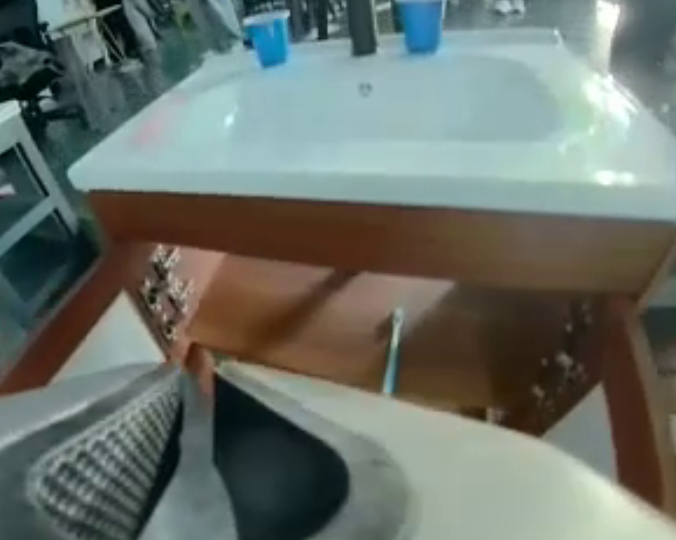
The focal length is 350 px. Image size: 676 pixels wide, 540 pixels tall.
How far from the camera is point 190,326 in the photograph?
58.1cm

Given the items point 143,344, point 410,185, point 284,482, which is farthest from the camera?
point 143,344

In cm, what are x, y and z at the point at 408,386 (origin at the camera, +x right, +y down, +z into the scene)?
(10.1, 16.3, 52.3)

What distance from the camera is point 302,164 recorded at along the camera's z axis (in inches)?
10.62

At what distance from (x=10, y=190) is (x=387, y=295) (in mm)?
1324

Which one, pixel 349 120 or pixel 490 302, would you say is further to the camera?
pixel 490 302

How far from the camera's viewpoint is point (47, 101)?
1.603 meters

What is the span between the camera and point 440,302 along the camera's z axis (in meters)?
0.608

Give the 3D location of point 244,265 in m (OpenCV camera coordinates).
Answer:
(-0.178, -0.006, 0.675)

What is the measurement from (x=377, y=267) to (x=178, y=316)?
35.6 cm

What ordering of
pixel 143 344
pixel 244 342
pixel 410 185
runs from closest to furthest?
pixel 410 185 → pixel 143 344 → pixel 244 342

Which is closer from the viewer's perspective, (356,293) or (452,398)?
(452,398)

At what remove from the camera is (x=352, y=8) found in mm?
425

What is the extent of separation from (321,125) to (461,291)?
35.5 centimetres

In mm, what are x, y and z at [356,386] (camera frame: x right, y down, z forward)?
(31, 166, 525)

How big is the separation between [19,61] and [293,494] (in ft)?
8.154

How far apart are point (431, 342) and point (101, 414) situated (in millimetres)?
537

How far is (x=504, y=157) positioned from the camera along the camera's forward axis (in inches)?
10.33

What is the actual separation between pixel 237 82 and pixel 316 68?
123mm

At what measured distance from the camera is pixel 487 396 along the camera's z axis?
1.656ft

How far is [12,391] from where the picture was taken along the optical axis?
0.813 feet

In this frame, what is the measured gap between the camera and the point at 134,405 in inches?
3.06

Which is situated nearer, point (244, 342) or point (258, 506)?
point (258, 506)
